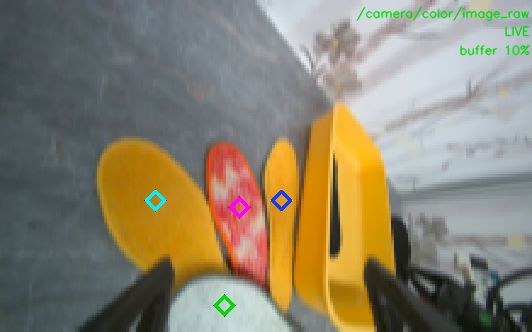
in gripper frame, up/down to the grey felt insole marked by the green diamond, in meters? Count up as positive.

-0.111

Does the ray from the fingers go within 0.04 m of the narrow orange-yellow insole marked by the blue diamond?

no

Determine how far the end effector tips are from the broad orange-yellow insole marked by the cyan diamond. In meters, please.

0.135

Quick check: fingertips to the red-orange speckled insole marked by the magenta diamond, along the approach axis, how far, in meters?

0.123

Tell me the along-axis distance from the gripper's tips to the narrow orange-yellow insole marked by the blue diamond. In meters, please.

0.167

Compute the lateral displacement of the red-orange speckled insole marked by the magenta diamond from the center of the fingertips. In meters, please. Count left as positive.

+0.040

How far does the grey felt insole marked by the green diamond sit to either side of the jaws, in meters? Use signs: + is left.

+0.045

